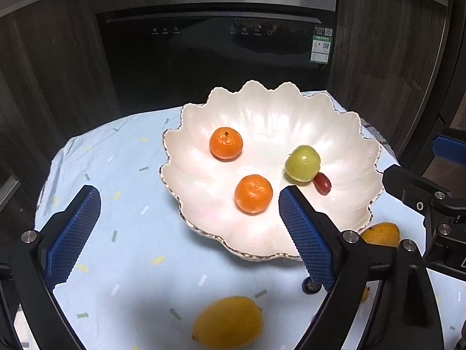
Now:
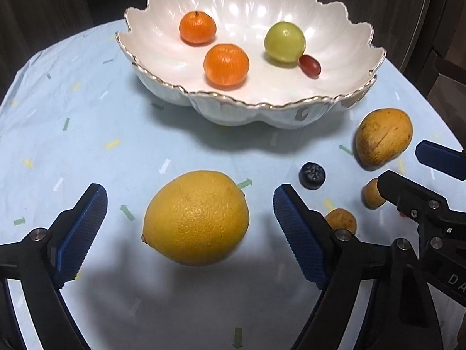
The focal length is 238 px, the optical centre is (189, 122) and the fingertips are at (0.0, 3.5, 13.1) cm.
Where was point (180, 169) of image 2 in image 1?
[215, 285]
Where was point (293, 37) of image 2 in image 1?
[310, 161]
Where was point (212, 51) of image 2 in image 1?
[241, 184]
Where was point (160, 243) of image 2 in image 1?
[204, 341]
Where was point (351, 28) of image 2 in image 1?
[363, 142]
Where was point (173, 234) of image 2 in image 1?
[213, 335]
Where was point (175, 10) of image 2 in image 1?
[206, 125]
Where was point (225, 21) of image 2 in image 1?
[251, 133]
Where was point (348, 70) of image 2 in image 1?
[354, 188]
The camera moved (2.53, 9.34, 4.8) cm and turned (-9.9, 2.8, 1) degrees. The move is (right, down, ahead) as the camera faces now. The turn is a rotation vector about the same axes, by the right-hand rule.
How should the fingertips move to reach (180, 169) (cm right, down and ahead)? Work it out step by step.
Same point in image 1: (215, 285)
Lens distortion: too large to triangulate
Depth by eye ≈ 18.7 cm
Right of the camera = (x − centre x) × depth ÷ focal length = (180 − 189) × 18.7 ÷ 238 = -0.7 cm
Down from the camera = (y − centre y) × depth ÷ focal length = (169 − 122) × 18.7 ÷ 238 = 3.7 cm
Offset = (right, down, depth) − fingertips = (-0.7, 3.7, 18.7) − (0.0, 3.5, 13.1) = (-0.7, 0.2, 5.6) cm
Between the fingers? no
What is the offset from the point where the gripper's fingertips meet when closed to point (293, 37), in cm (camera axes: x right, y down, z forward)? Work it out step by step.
Same point in image 1: (310, 161)
Lens distortion: too large to triangulate
Depth by eye ≈ 23.0 cm
Right of the camera ≈ 11.3 cm
Down from the camera ≈ -9.3 cm
Offset = (right, down, depth) − fingertips = (11.3, -9.3, 23.0) − (0.0, 3.5, 13.1) = (11.3, -12.8, 9.9) cm
Between the fingers? no
